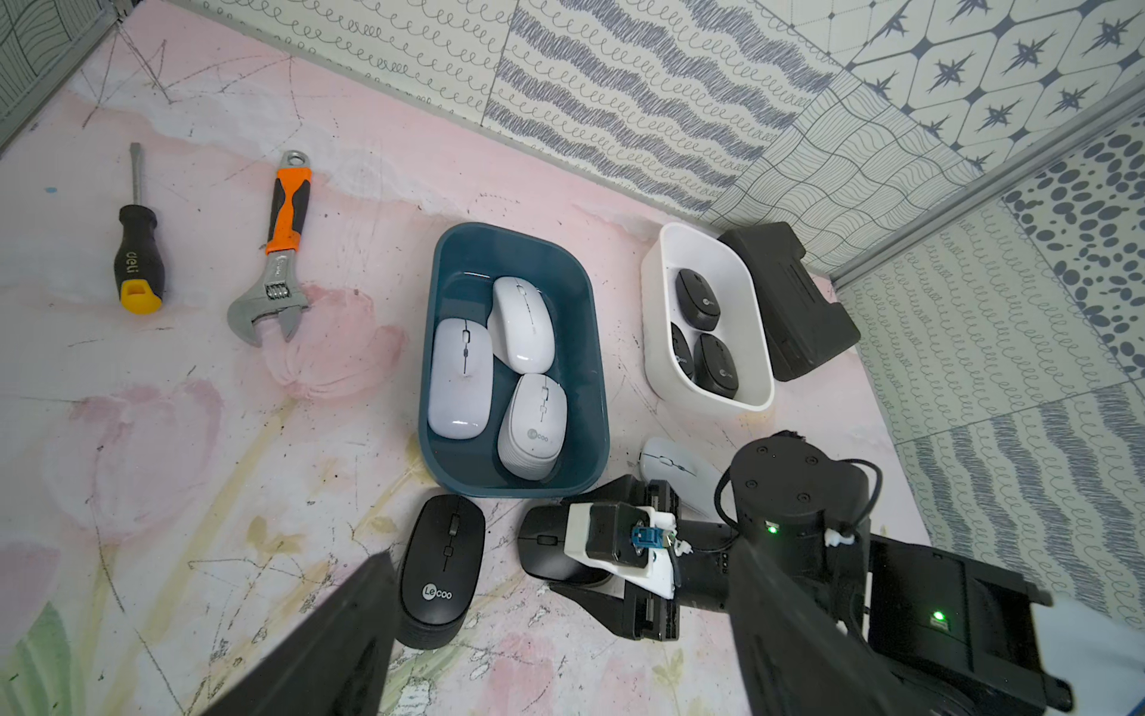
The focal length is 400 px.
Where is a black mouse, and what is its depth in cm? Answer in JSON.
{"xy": [447, 540], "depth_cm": 30.3}
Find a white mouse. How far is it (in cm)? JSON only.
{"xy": [463, 349], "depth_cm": 37.7}
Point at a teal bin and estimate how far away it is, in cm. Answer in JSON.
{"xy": [483, 252], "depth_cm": 42.2}
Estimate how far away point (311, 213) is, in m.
0.394
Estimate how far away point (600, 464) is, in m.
0.348
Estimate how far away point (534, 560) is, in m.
0.335
